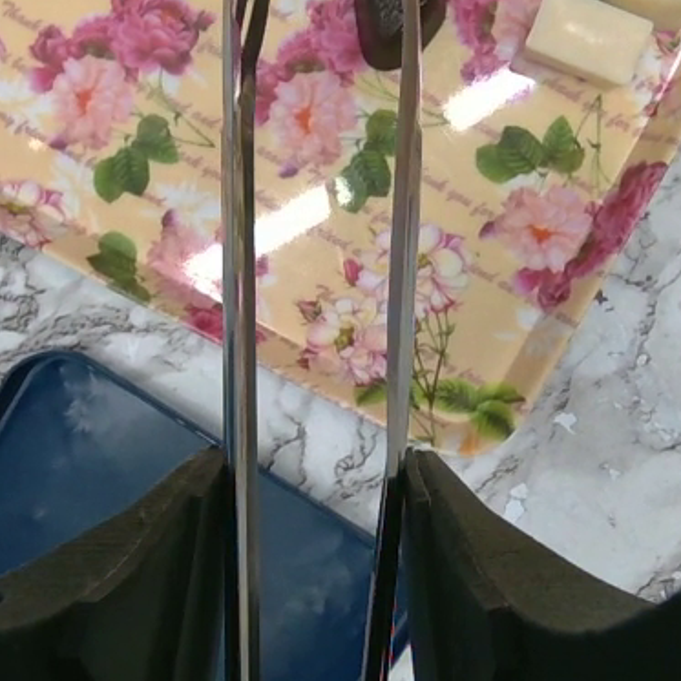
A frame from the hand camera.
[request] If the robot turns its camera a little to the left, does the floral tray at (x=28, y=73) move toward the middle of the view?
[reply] Yes.
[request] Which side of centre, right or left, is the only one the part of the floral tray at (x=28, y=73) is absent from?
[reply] Right.
